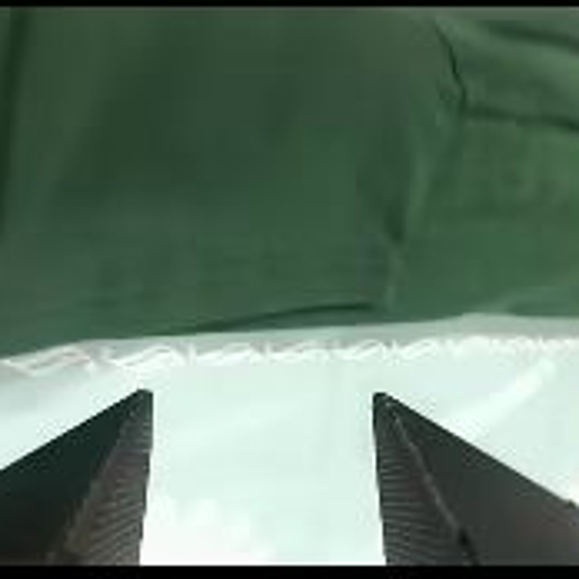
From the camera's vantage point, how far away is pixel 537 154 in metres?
0.389

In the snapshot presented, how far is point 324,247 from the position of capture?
1.064 feet

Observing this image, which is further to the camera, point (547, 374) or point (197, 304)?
point (547, 374)

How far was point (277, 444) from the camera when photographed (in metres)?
0.322

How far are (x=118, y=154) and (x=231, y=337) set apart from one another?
0.265 feet

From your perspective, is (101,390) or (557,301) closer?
(101,390)

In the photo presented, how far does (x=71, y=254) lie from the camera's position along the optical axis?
26.3cm

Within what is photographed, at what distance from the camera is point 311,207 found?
1.043ft

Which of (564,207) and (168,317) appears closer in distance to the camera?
(168,317)

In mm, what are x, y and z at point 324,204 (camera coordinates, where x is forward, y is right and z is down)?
(322, 14, -34)

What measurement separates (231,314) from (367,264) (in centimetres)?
6.9

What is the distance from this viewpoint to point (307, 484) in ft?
1.094

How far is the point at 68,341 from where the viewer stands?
10.52 inches

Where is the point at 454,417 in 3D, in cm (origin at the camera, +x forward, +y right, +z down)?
(38.1, 7.8, 6.1)

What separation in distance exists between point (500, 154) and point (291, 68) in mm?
123

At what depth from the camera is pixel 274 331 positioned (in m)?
0.315

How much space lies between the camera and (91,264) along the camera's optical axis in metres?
0.268

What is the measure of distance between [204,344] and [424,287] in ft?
0.368

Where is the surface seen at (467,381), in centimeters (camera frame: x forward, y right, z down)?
(38.4, 8.5, 4.4)

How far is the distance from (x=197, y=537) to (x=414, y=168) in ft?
0.580

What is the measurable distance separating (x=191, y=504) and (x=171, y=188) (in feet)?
0.390
